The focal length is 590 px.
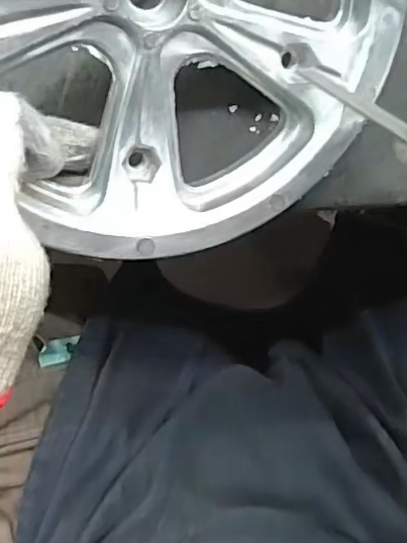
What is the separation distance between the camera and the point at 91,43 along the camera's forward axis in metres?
0.234

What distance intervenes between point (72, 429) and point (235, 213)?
0.734ft

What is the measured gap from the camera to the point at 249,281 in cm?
82.9

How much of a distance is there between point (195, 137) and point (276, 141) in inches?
1.64

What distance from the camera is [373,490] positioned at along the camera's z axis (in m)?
0.395

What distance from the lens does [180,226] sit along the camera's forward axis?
0.869 ft

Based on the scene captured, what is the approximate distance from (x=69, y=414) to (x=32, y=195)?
0.715ft

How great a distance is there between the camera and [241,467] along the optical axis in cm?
41.1

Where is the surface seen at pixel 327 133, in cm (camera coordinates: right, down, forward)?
(5.8, -6.6, 27.2)

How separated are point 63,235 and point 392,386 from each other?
27.7 cm

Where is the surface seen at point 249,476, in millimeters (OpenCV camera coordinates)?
(31, 133, 409)

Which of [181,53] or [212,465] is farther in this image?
[212,465]

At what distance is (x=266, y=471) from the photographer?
0.410 meters

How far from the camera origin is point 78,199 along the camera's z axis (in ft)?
0.839

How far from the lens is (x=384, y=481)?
39.6cm

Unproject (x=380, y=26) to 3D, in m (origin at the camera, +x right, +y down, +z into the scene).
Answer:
(0.079, -0.111, 0.254)

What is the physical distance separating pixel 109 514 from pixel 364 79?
1.006 feet

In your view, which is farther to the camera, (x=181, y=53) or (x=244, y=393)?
(x=244, y=393)

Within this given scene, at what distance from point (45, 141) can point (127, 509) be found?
0.255 m

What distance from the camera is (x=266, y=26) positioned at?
255 millimetres

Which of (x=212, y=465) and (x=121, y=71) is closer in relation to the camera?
(x=121, y=71)
